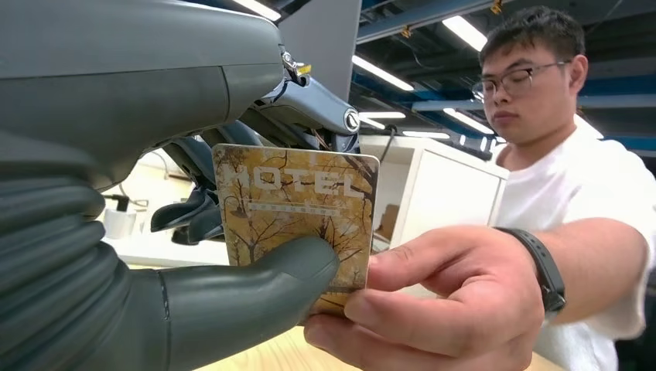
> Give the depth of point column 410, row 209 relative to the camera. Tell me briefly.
The camera is separated from point column 410, row 209 by 44.0 cm.
